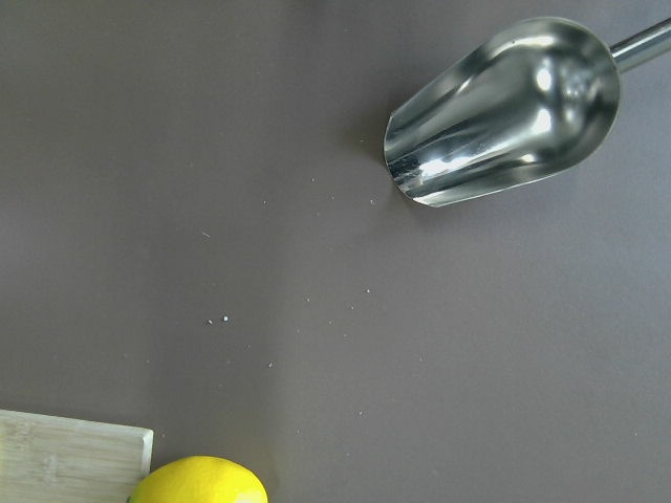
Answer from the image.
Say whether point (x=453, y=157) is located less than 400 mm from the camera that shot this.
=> Yes
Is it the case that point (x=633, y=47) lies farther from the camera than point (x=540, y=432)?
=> No
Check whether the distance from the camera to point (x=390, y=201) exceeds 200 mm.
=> Yes
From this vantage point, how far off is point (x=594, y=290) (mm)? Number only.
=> 349
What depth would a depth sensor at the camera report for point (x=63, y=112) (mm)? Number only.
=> 341
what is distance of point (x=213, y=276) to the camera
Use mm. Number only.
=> 345
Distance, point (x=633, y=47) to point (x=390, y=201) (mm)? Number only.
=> 178
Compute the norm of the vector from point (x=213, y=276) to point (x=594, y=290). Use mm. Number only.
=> 274
